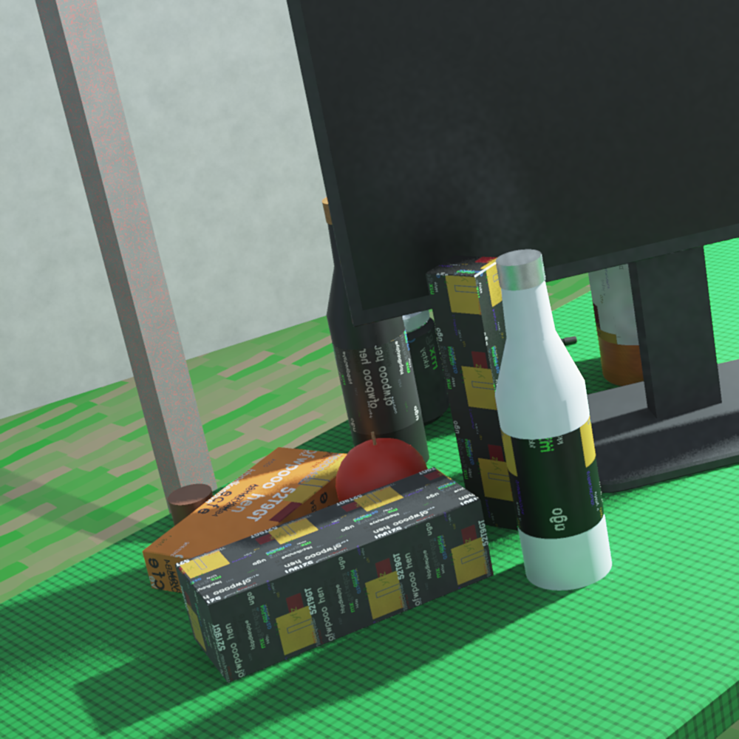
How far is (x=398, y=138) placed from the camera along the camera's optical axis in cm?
117.7

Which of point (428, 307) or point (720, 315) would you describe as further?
point (720, 315)

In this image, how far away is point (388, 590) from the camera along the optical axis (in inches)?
43.33

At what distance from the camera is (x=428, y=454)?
1.331m

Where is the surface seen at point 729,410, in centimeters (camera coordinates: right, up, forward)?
(28.8, -3.3, 128.7)

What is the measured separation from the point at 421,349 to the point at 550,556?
0.322 m

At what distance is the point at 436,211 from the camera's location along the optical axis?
3.937 ft

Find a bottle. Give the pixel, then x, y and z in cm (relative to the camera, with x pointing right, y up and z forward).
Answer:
(547, 437), at (11.7, -4.5, 105.5)

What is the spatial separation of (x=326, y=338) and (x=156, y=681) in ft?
9.857

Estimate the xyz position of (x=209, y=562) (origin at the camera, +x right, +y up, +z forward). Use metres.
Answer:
(-0.109, -0.132, 1.099)

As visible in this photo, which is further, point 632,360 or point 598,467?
point 632,360

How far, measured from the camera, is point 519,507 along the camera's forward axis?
1.093 m

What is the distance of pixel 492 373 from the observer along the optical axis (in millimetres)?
1141

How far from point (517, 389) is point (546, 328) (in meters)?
0.044

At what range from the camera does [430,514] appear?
1104 millimetres

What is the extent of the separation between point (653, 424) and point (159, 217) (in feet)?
9.303

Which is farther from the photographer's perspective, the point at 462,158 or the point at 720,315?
the point at 720,315

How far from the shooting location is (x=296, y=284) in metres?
4.182
